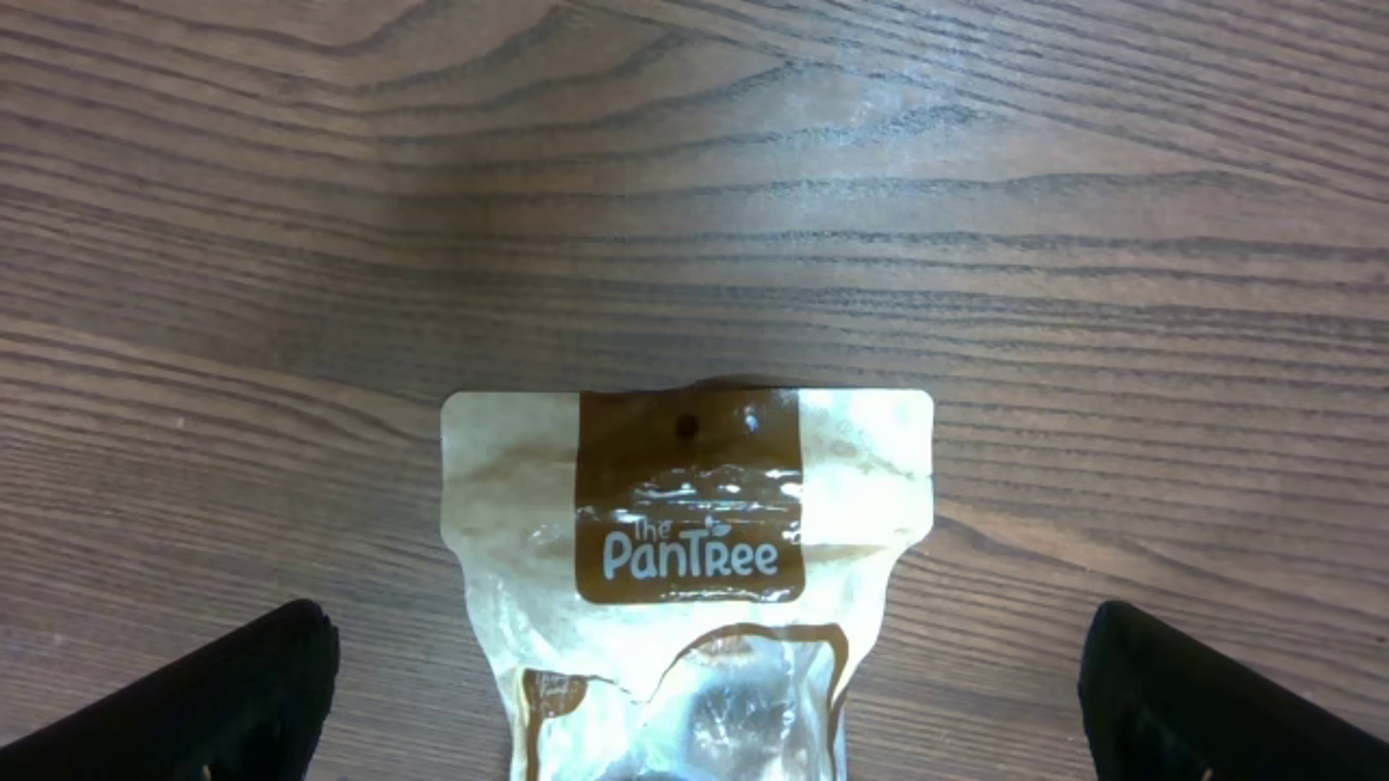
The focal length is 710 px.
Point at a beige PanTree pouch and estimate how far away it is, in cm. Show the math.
Position in the image: (682, 523)
Edge pixels: (467, 584), (886, 584)
Size in the image = 886 - 467 = 419 px
Actual size ≈ 13.7 cm
Distance = focal length × actual size / size in the image = 710 × 13.7 / 419 = 23.2 cm
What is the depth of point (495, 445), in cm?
22.2
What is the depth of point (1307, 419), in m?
0.23
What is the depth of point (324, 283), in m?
0.21
